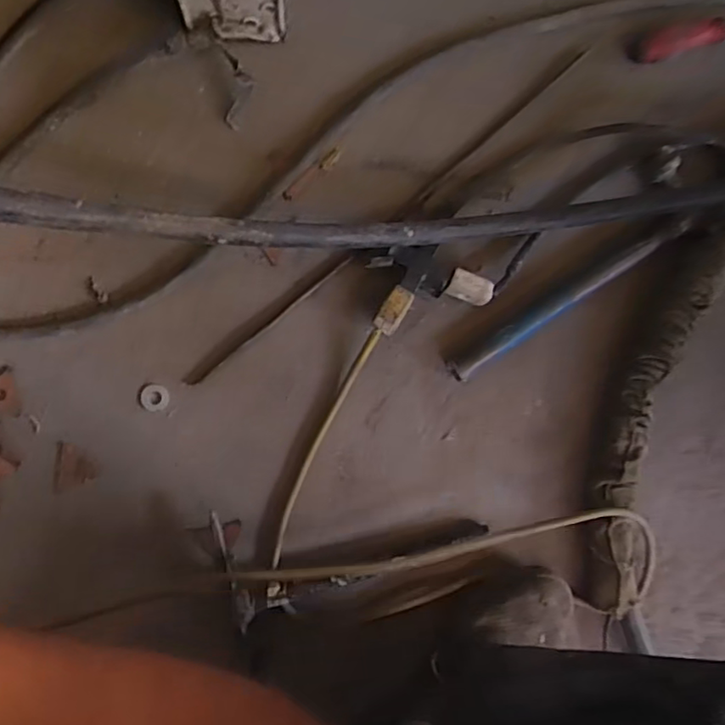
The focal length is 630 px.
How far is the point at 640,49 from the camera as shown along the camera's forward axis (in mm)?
605

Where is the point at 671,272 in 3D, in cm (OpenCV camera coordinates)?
(30.5, -8.8, 62.0)

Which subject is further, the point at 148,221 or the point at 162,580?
the point at 162,580

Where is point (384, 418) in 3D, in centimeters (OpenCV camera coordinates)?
(2.1, 5.1, 58.1)

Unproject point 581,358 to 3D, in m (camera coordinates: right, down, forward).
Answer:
(0.211, -0.004, 0.606)

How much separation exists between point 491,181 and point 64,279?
39.5 centimetres

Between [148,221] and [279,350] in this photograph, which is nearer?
[148,221]

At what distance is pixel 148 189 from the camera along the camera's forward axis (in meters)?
0.557

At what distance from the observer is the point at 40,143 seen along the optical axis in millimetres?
534

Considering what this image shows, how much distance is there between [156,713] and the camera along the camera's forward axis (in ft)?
0.817

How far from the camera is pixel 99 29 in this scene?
53.6cm

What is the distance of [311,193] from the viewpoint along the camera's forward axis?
0.570 meters

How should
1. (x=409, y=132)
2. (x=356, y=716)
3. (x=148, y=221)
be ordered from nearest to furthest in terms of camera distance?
(x=148, y=221), (x=356, y=716), (x=409, y=132)

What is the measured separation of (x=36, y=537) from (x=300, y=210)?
14.46 inches

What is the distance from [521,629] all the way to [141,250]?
1.544 ft

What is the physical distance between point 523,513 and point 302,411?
0.755ft

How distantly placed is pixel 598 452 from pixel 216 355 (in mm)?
371

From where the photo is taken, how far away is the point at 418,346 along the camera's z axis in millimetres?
585

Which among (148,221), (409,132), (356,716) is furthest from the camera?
(409,132)

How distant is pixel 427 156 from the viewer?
1.919 ft

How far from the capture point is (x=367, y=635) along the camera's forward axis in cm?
54.3

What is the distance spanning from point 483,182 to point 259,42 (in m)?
0.238
